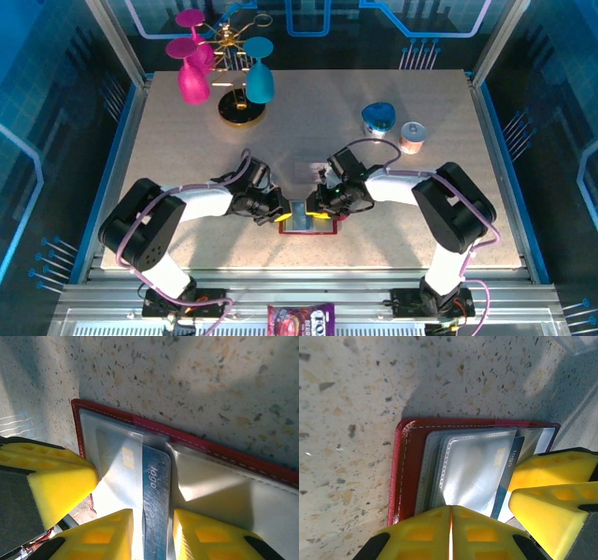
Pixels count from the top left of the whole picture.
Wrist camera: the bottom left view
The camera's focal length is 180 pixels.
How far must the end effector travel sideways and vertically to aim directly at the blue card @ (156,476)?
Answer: Right: 0.2 cm; up: 2.3 cm
